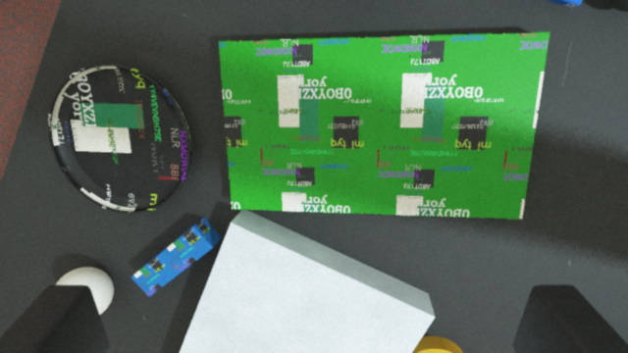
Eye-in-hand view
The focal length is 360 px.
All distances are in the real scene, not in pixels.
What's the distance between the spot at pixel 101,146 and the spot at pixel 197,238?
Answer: around 0.138 m
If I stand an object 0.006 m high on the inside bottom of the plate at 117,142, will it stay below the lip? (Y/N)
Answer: Y
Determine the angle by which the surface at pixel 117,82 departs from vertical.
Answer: around 89°
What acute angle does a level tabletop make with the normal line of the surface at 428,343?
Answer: around 0°
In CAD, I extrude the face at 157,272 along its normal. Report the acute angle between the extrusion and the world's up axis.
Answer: around 0°
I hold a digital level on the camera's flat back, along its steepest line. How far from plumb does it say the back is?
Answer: around 73°
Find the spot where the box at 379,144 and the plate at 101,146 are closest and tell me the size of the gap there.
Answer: around 0.041 m
